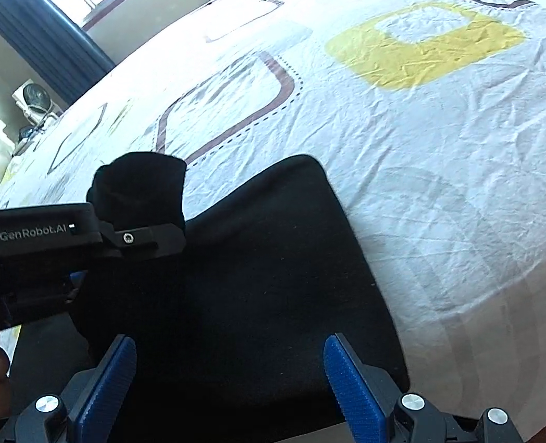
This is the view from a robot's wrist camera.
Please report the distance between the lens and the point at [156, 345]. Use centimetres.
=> 15.6 centimetres.
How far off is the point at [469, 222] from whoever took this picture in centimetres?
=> 15.5 centimetres.
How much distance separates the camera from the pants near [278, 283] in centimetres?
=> 15.5 centimetres.
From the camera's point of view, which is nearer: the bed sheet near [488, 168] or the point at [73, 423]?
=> The point at [73, 423].
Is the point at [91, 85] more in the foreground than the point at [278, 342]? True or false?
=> False.
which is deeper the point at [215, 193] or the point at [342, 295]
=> The point at [215, 193].
